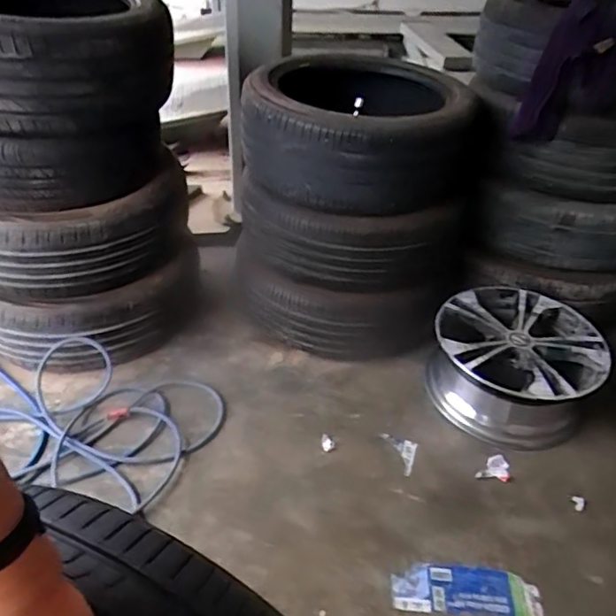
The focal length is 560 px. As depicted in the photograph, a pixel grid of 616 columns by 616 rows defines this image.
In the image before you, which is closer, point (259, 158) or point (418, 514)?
point (418, 514)

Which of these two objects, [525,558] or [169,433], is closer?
[525,558]

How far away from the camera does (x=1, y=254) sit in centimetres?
128.6

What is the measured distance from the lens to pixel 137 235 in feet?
4.443

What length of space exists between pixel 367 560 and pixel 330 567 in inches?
3.01

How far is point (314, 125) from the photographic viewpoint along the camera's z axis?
1.261m

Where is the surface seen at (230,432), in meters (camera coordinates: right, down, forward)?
(-0.188, 0.301, 1.362)

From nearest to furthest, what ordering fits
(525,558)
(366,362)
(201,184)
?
1. (525,558)
2. (366,362)
3. (201,184)

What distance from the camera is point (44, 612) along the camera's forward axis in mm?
421

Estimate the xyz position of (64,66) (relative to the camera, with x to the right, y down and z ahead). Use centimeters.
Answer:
(-48.1, -47.6, 111.0)

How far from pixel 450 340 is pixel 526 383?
0.203m

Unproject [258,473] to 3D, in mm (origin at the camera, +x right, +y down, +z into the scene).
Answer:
(-112, 375, 1277)

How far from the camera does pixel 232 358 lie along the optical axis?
4.937 feet

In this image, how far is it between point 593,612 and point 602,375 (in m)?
0.513

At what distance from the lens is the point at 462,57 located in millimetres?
2603

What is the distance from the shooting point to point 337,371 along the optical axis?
58.59 inches

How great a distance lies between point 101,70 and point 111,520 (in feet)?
3.088

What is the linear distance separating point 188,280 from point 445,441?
75.8 centimetres

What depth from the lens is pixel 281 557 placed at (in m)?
1.138

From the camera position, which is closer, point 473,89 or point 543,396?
point 543,396

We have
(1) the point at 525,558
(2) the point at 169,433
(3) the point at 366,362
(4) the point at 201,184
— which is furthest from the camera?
(4) the point at 201,184

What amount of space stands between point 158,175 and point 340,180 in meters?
0.426

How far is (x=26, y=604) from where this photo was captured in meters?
0.417
